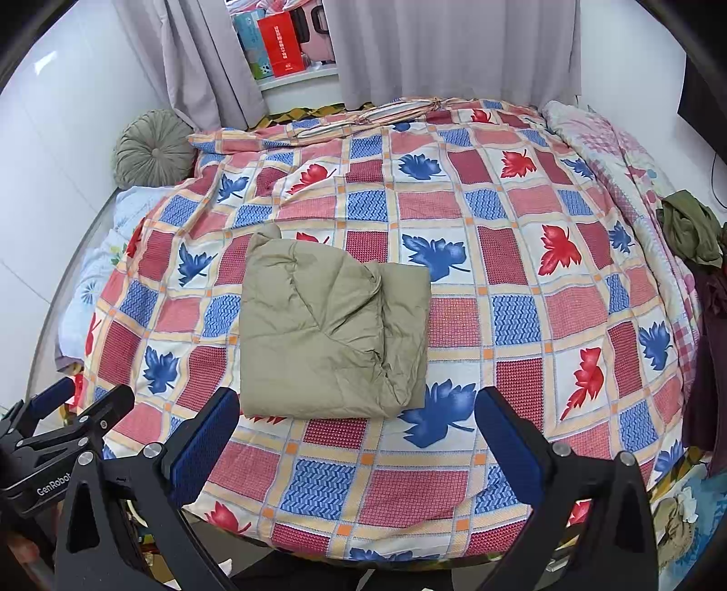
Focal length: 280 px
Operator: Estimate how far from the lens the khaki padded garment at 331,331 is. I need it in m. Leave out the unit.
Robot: 0.399
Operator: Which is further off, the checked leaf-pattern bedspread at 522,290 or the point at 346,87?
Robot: point at 346,87
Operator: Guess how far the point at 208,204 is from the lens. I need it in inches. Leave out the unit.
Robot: 27.7
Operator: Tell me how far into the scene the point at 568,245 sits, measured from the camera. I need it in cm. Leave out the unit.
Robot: 48.6
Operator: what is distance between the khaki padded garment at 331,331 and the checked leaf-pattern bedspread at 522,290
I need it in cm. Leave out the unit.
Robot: 38.4
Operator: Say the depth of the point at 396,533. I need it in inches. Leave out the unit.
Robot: 12.2
